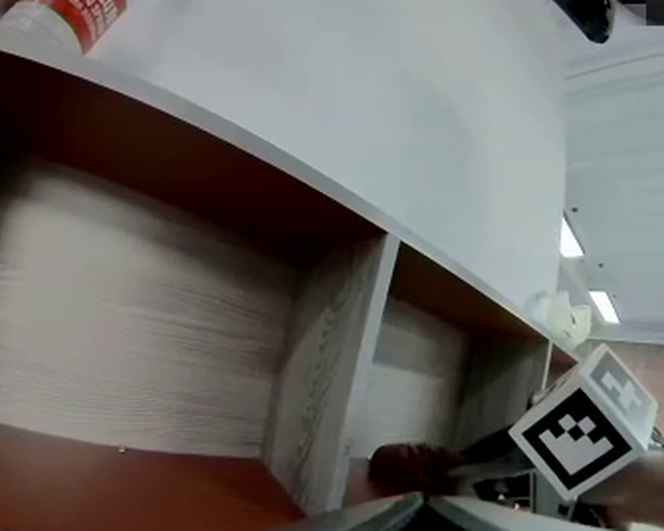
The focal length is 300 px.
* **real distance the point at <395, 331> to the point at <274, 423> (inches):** 7.2
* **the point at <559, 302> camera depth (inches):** 15.6
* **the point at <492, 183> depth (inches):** 20.5
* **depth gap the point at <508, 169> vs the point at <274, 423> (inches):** 12.2
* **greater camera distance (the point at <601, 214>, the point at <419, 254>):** point at <601, 214>
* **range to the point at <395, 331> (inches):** 14.1
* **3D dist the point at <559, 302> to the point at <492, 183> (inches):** 10.1
